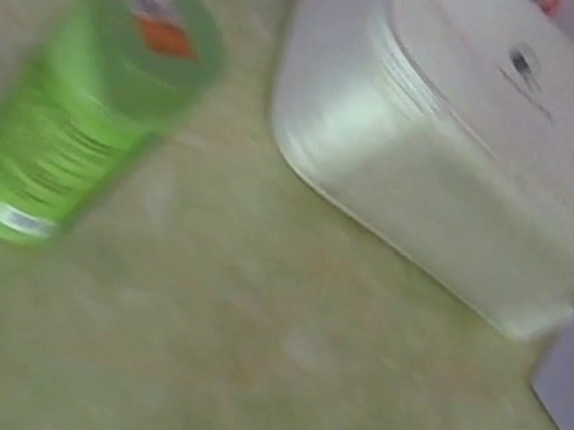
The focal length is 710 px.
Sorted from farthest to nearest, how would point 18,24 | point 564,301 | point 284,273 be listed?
point 564,301
point 284,273
point 18,24

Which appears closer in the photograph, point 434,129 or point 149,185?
point 149,185

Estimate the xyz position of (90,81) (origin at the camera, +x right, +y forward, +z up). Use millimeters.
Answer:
(-57, 203, 39)

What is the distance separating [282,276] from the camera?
0.360 meters

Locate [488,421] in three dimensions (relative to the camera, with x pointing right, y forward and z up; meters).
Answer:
(0.121, 0.425, -0.124)

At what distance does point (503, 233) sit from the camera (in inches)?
16.43

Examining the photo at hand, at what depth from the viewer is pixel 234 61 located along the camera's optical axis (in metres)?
0.422

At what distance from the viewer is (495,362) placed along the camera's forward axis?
46.2 centimetres

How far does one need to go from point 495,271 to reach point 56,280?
0.276m

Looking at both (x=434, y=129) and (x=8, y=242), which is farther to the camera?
(x=434, y=129)

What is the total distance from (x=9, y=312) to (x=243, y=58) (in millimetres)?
235

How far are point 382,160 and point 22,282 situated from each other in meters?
0.211

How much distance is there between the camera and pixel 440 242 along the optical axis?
430mm

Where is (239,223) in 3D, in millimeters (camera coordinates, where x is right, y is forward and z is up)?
(-24, 357, -4)

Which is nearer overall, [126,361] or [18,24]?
[126,361]

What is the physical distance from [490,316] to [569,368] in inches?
4.24

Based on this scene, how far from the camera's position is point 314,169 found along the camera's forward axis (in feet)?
1.332

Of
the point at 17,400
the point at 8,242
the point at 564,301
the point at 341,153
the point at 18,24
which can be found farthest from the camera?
the point at 564,301

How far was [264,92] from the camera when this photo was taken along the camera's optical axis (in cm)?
42.7

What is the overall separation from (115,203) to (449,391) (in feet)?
0.741

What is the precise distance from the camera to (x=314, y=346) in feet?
1.154

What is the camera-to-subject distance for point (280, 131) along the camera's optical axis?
16.04 inches

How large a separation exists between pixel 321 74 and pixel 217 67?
7.01 inches
